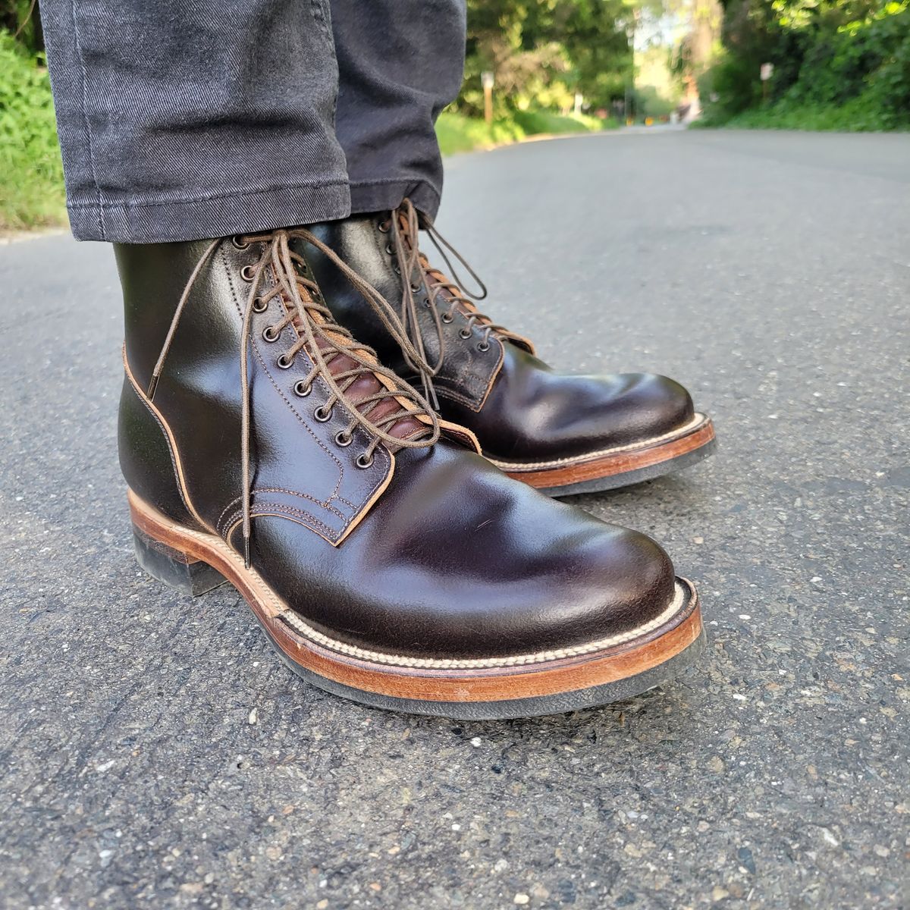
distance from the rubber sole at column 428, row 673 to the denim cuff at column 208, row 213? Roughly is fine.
Straight line: 28 cm.
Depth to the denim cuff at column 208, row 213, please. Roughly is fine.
Roughly 76 cm from the viewpoint.
